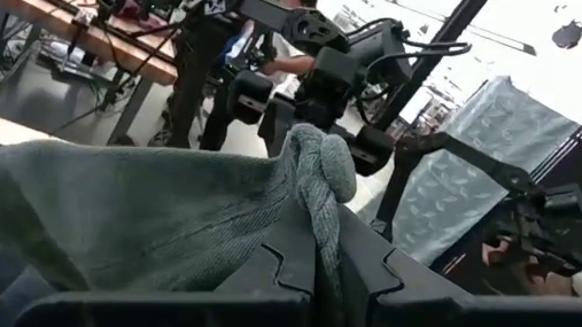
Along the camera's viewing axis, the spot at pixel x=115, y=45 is 1.56 meters out.
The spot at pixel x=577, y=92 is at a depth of 4.06 meters.
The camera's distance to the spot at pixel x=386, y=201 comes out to 1.04 meters.
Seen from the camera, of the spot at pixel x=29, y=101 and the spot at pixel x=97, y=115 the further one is the spot at pixel x=97, y=115.
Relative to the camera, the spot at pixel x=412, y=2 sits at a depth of 4.22 meters.
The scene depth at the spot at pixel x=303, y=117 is 0.43 meters.
